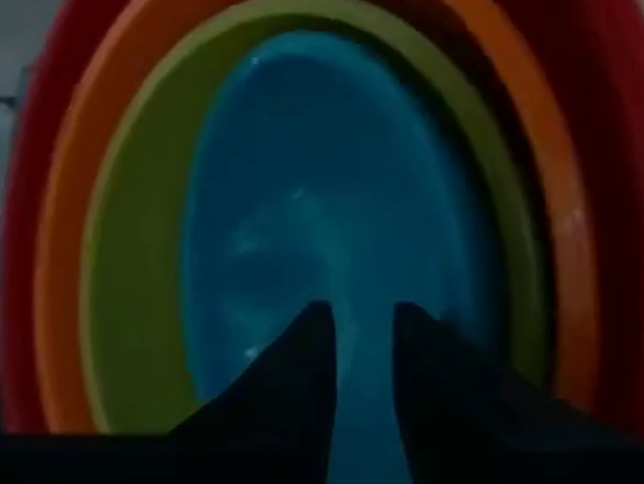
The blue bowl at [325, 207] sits 16.0 centimetres from the camera.
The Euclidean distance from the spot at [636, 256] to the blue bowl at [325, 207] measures 9.0 centimetres.
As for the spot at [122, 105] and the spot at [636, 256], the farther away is the spot at [122, 105].
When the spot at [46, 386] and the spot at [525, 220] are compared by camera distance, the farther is the spot at [46, 386].
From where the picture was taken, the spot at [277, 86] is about 15.5 centimetres away.
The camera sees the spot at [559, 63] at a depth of 9.8 centimetres.
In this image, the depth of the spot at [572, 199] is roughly 9.4 centimetres.
